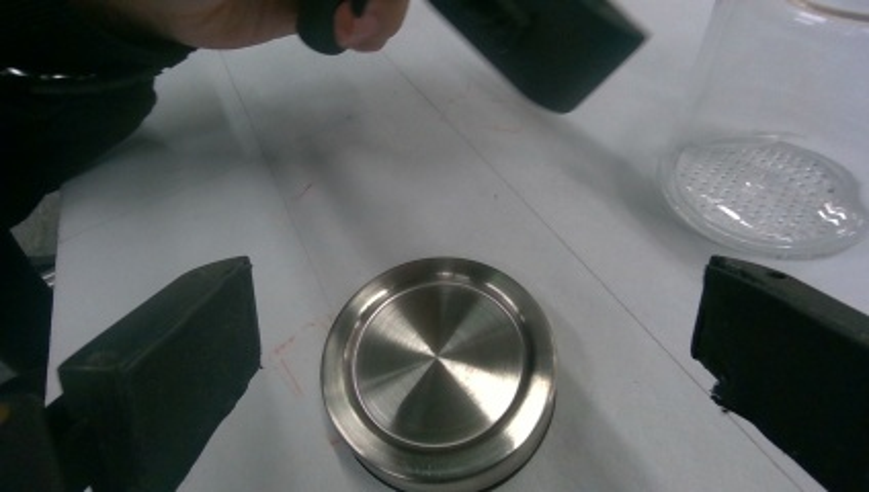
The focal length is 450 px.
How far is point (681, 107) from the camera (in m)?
0.215
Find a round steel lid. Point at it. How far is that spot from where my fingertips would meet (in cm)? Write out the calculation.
Where the fingertips would meet: pixel (469, 271), depth ≈ 11.2 cm
Round steel lid: pixel (439, 374), depth ≈ 13.2 cm
Ahead = object depth − fingertip depth = 13.2 − 11.2 = 2.0 cm
Right of the fingertips ≈ -0.7 cm
Down from the fingertips ≈ 3.2 cm
Straight-line distance = √(ahead² + right² + down²) = √(2.0² + (-0.7)² + 3.2²) = 3.8 cm
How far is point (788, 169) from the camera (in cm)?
18.4
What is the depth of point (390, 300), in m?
0.149
